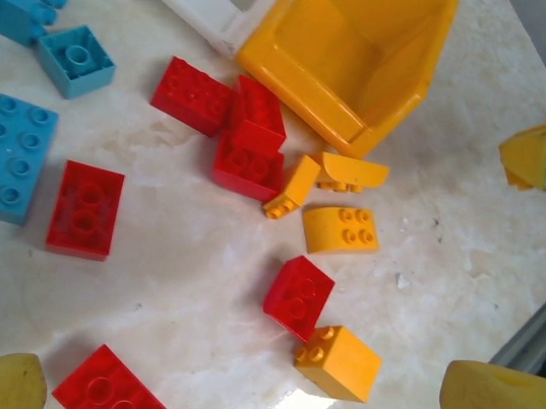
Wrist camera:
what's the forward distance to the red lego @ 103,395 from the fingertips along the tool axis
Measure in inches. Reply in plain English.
Looking down the gripper's axis, the fingertips are behind the red lego @ 103,395 by 2.7 in.

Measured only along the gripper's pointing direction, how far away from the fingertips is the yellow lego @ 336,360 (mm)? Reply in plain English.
The forward offset of the yellow lego @ 336,360 from the gripper's fingertips along the tool axis is 116 mm.

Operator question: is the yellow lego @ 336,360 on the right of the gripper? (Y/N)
Y

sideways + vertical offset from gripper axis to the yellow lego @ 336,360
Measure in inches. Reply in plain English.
The sideways and vertical offset from the gripper's axis to the yellow lego @ 336,360 is 2.2 in to the right and 4.2 in down.

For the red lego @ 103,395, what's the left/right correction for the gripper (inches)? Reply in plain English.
Measured sideways from the fingers, the position of the red lego @ 103,395 is 2.7 in to the left.

